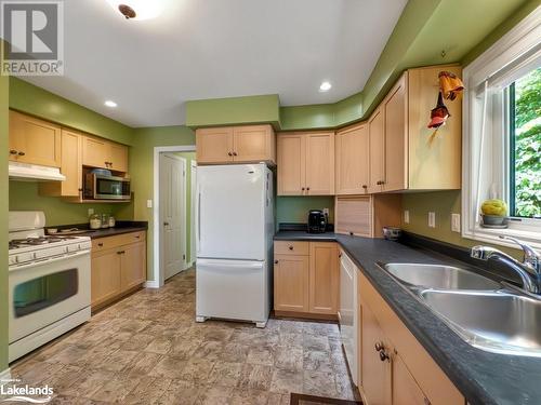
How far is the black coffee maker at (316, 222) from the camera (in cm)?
284.8
